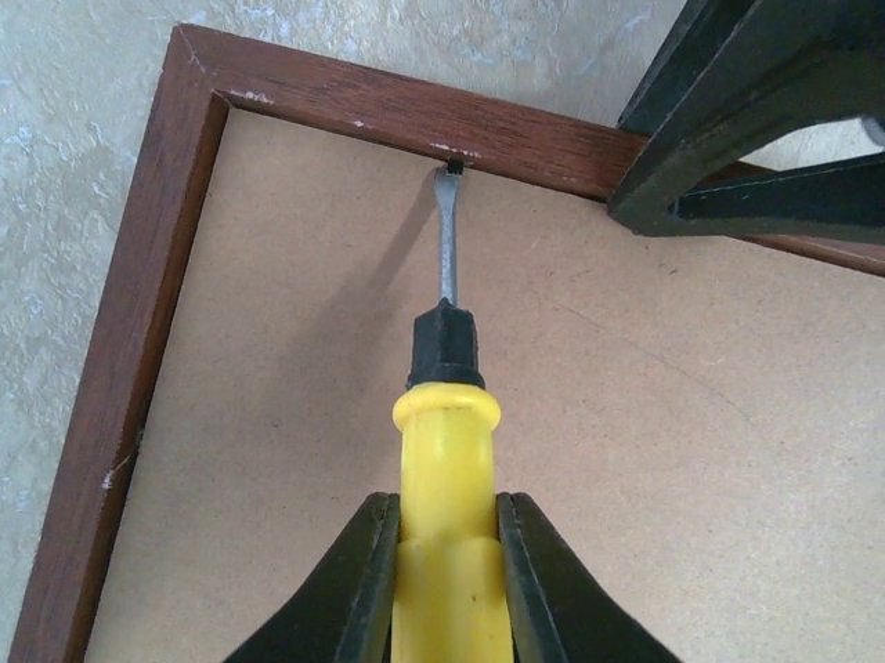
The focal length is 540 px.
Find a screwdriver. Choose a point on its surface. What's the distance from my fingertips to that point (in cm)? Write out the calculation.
Where the fingertips would meet: pixel (451, 524), depth ≈ 9.5 cm
Screwdriver: pixel (450, 600), depth ≈ 6.9 cm
Ahead = object depth − fingertip depth = 6.9 − 9.5 = -2.6 cm
Right of the fingertips ≈ -0.1 cm
Down from the fingertips ≈ 0.1 cm
Straight-line distance = √(ahead² + right² + down²) = √((-2.6)² + (-0.1)² + 0.1²) = 2.6 cm
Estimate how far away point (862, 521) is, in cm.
13.3
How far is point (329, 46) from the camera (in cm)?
14.9
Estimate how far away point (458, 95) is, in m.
0.131
